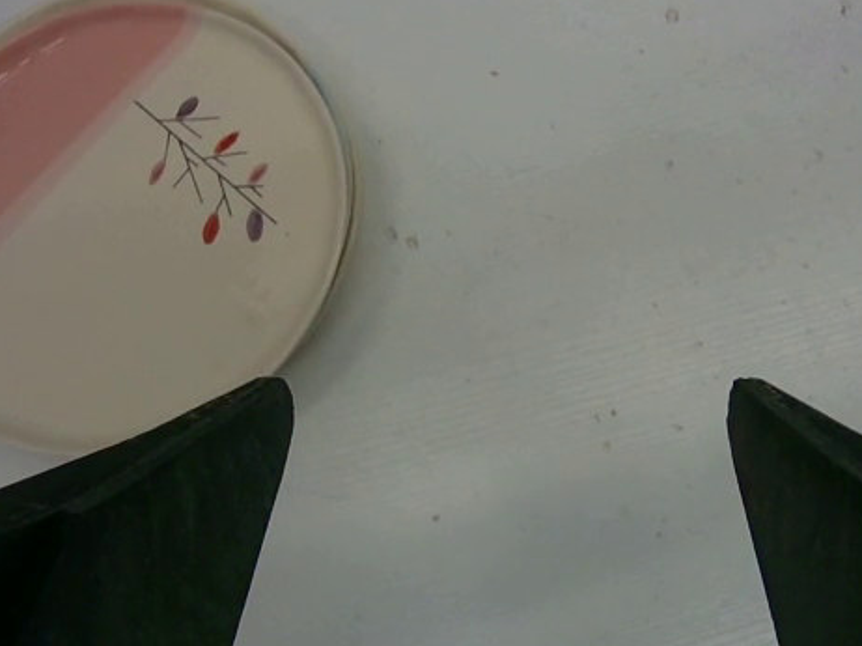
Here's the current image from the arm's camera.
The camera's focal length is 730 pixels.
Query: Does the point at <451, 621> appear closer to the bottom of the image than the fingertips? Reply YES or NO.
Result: YES
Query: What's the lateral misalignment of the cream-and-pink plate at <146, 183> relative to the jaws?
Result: 17.0 centimeters to the left
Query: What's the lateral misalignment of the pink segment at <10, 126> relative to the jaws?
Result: 23.8 centimeters to the left
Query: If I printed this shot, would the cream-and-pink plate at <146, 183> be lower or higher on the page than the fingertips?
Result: higher
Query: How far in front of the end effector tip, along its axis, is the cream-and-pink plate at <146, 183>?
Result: 17.1 centimeters
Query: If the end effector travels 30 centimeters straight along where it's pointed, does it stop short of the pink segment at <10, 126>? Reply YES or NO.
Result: NO
